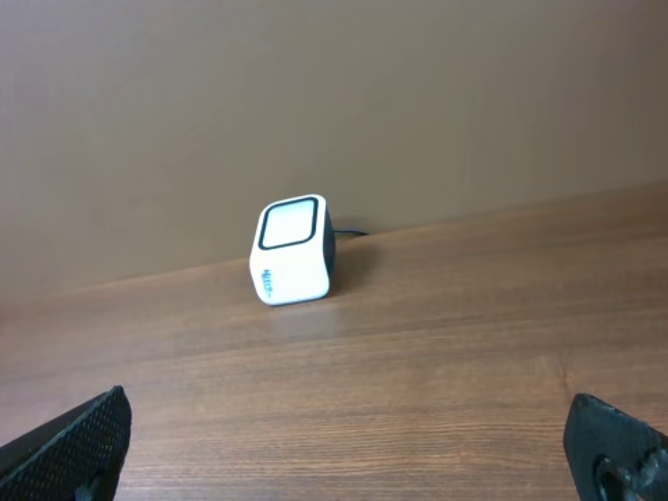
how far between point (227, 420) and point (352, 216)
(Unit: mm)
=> 337 mm
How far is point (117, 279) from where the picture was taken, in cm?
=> 75.8 cm
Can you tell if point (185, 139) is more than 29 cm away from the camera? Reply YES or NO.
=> YES
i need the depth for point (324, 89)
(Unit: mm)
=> 558 mm
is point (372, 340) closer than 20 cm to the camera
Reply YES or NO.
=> NO
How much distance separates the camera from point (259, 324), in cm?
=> 50.5 cm
